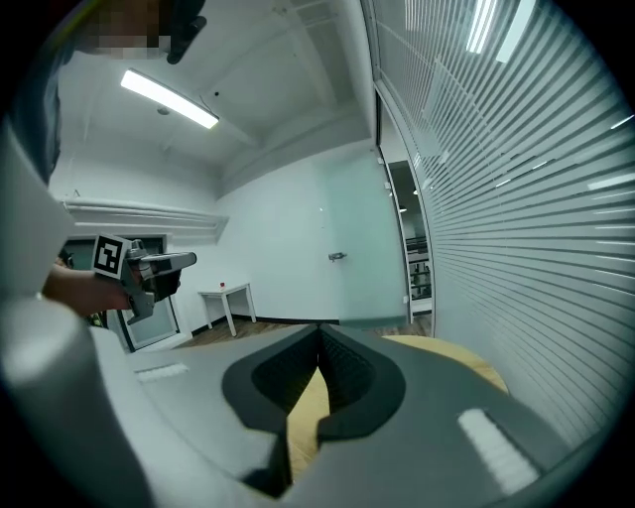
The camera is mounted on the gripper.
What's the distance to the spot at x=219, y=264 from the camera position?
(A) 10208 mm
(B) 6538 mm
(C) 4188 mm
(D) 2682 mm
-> D
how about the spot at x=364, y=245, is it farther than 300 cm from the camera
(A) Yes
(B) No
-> B
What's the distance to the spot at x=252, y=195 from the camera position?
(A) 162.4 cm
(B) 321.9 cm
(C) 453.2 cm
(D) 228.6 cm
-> D
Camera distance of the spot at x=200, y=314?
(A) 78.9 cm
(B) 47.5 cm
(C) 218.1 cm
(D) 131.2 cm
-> C
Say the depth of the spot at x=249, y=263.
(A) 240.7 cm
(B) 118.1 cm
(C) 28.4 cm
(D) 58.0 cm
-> A
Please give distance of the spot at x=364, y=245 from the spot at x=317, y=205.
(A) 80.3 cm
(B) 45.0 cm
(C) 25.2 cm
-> A
